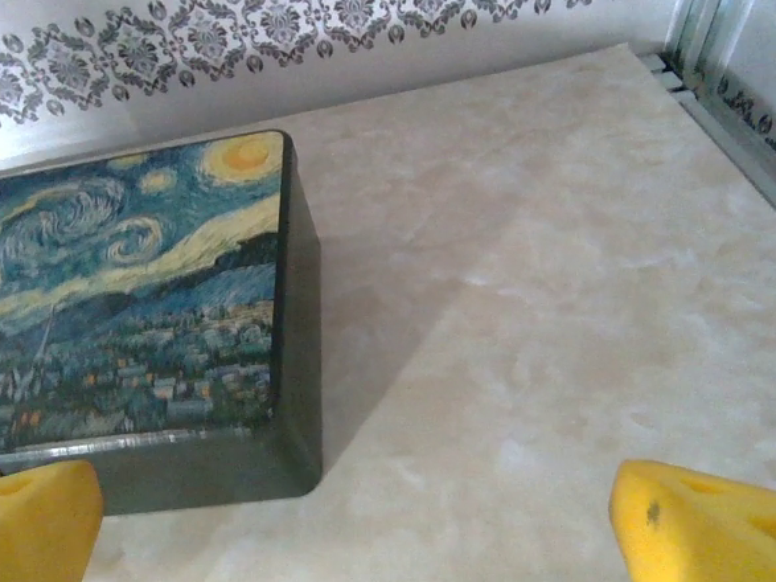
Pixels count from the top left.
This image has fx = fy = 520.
side-to-side offset of the starry-night painted box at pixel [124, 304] from fingertips left: 100 millimetres
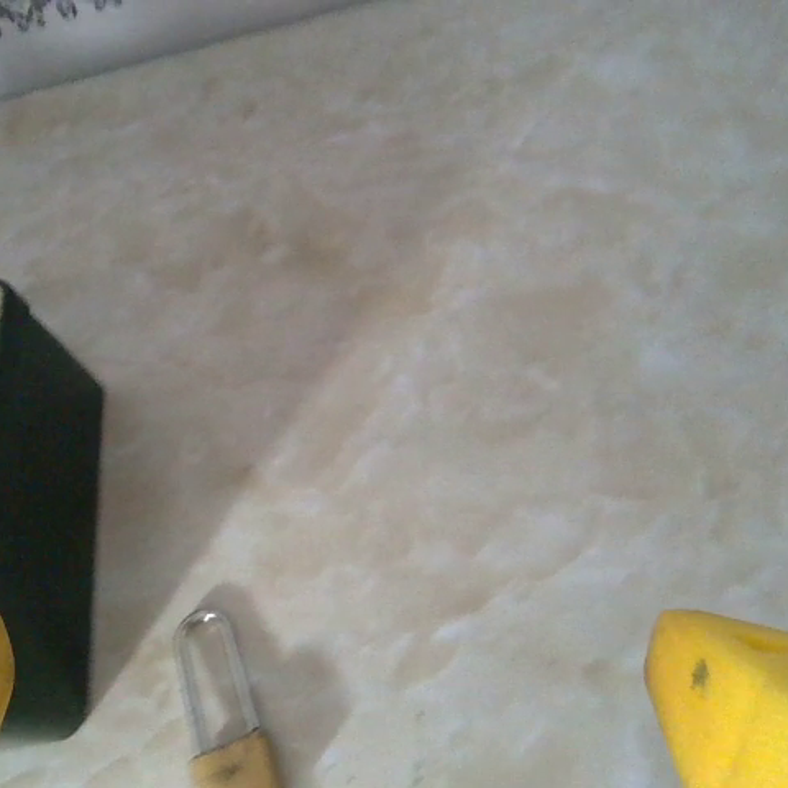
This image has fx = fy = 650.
side-to-side offset of the small brass padlock from fingertips left: 28 millimetres
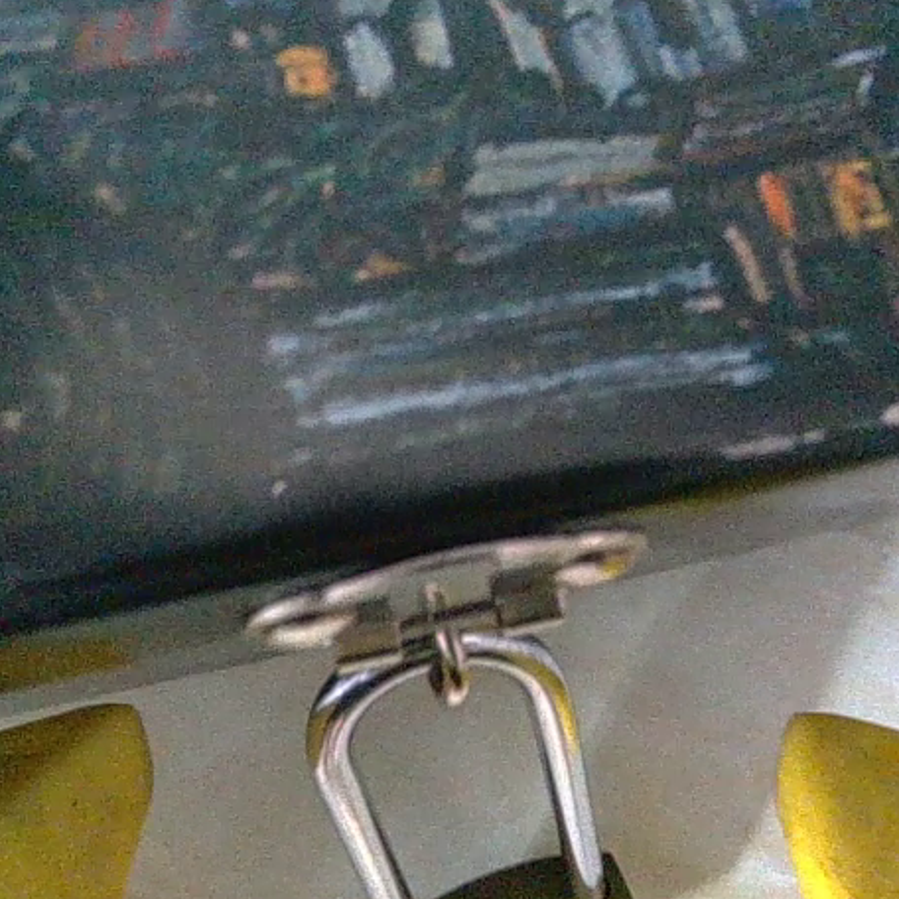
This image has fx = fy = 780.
side-to-side offset of the padlock from fingertips right: 13 millimetres
